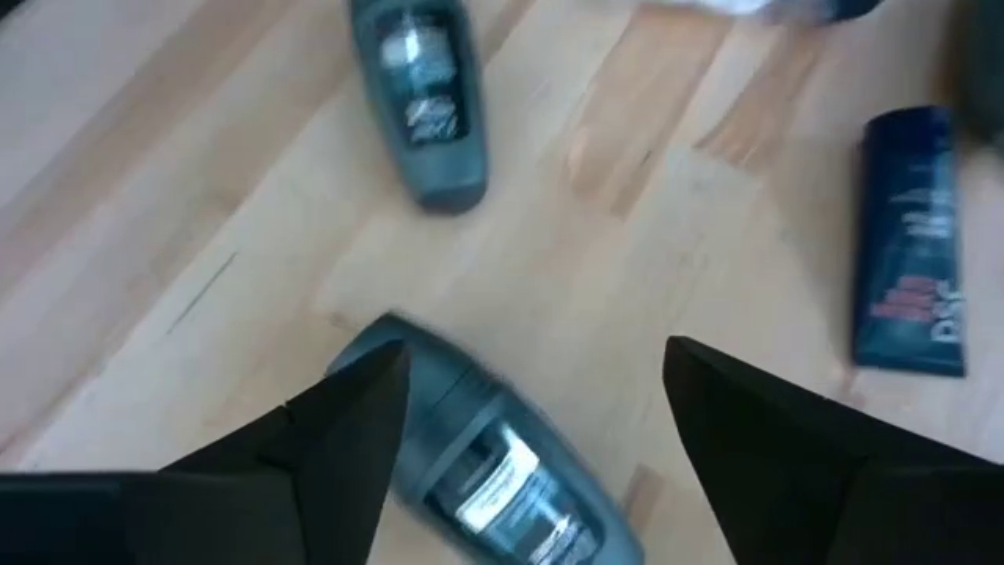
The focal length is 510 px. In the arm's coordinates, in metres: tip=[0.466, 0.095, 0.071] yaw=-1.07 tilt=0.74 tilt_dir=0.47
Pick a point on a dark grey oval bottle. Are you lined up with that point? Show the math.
Dark grey oval bottle: at (488, 470)
Spot straight below the gripper: (531, 397)
Error right in the image ≈ -0.012 m
Error up in the image ≈ -0.020 m
Image right, in the arm's axes = (cos(yaw), sin(yaw)) = (cos(-1.07), sin(-1.07)) = (0.480, -0.877)
Image up, in the arm's axes = (-sin(yaw), cos(yaw)) = (0.877, 0.480)
Move = error right × image right + error up × image up = -0.012 × (0.480, -0.877) + (-0.020) × (0.877, 0.480) = (-0.023, 0.001) m
Target = tip + move = (0.466, 0.095) + (-0.023, 0.001) = (0.443, 0.096) m
Distance to move = √((-0.023)² + 0.001²) = 0.023 m
Lined up (within 0.02 m)? 0.023 ≥ 0.02, so no
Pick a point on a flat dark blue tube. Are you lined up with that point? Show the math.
Flat dark blue tube: at (909, 237)
Spot straight below the gripper: (531, 397)
Error right in the image ≈ 0.147 m
Error up in the image ≈ 0.063 m
Image right, in the arm's axes = (cos(yaw), sin(yaw)) = (cos(-1.07), sin(-1.07)) = (0.480, -0.877)
Image up, in the arm's axes = (-sin(yaw), cos(yaw)) = (0.877, 0.480)
Move = error right × image right + error up × image up = 0.147 × (0.480, -0.877) + 0.063 × (0.877, 0.480) = (0.126, -0.099) m
Target = tip + move = (0.466, 0.095) + (0.126, -0.099) = (0.592, -0.004) m
Distance to move = √(0.126² + (-0.099)²) = 0.160 m
Lined up (within 0.02 m)? 0.160 ≥ 0.02, so no
